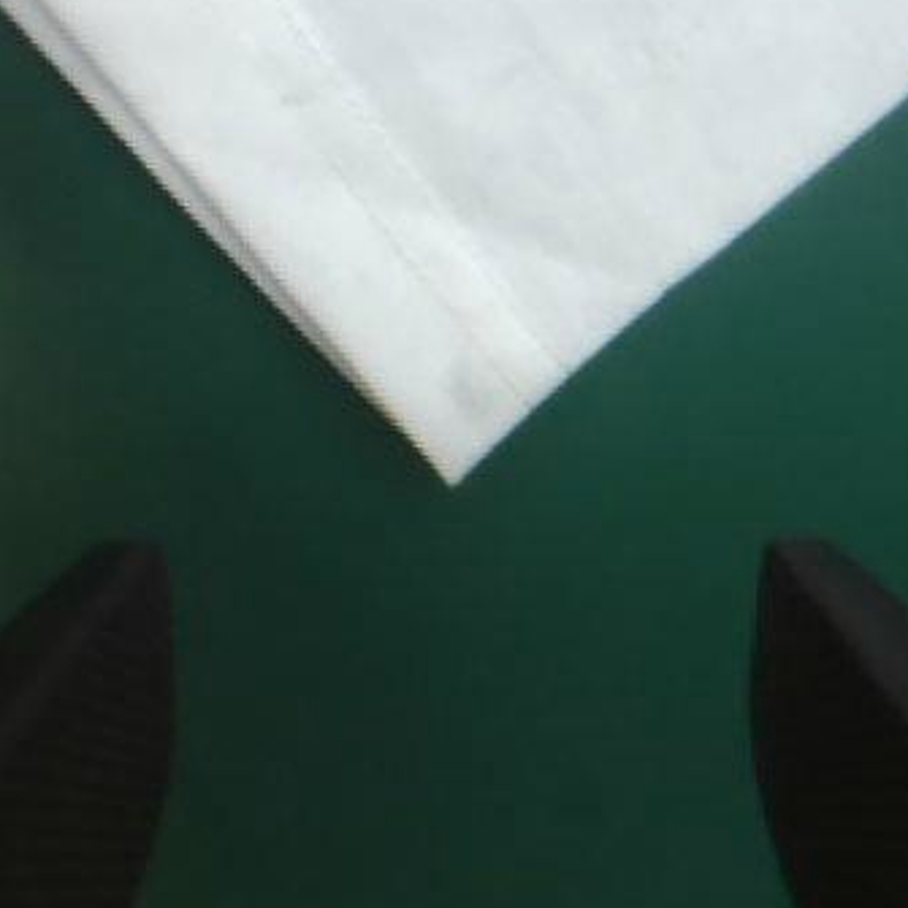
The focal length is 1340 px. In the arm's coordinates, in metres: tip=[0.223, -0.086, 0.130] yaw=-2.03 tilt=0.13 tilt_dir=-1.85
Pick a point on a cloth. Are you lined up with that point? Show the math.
Cloth: at (475, 4)
Going straight down, the gripper lands at: (422, 424)
Offset right in the image ~ 0.008 m
Offset up in the image ~ 0.050 m
Image right, in the arm's axes = (cos(yaw), sin(yaw)) = (cos(-2.03), sin(-2.03)) = (-0.443, -0.896)
Image up, in the arm's axes = (-sin(yaw), cos(yaw)) = (0.896, -0.443)
Move = offset right * image right + offset up * image up = 0.008 * (-0.443, -0.896) + 0.050 * (0.896, -0.443) = (0.041, -0.029) m
New position = tip + move = (0.223, -0.086) + (0.041, -0.029) = (0.264, -0.115) m
Length of the move = sqrt(0.041**2 + (-0.029)**2) = 0.050 m
Lined up (within 0.02 m)? 0.050 >= 0.02, so no
